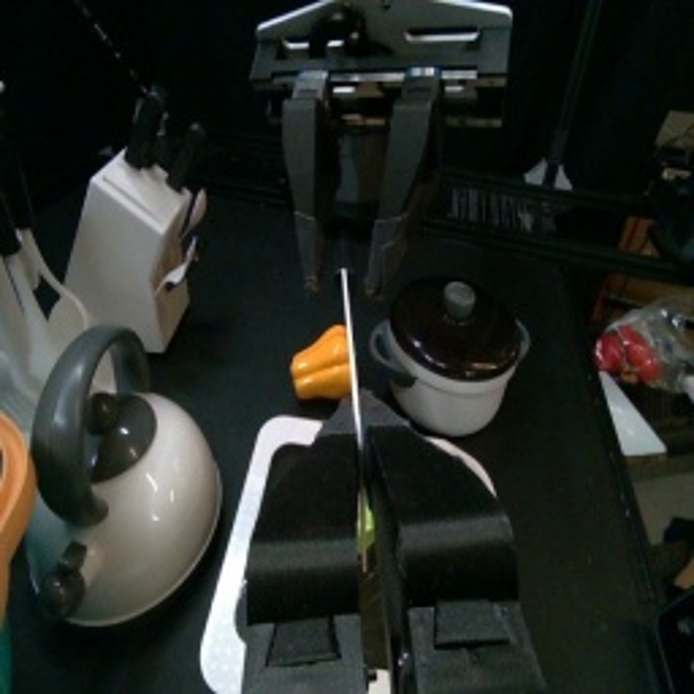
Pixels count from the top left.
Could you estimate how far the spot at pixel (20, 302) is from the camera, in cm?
31.0cm.
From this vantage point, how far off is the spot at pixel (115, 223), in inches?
15.2in.
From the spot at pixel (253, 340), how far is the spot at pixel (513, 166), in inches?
25.8in.
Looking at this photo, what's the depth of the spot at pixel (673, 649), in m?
0.277m.
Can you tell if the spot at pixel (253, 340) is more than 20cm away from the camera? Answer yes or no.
Yes.
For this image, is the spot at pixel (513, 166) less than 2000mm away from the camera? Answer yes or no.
Yes.
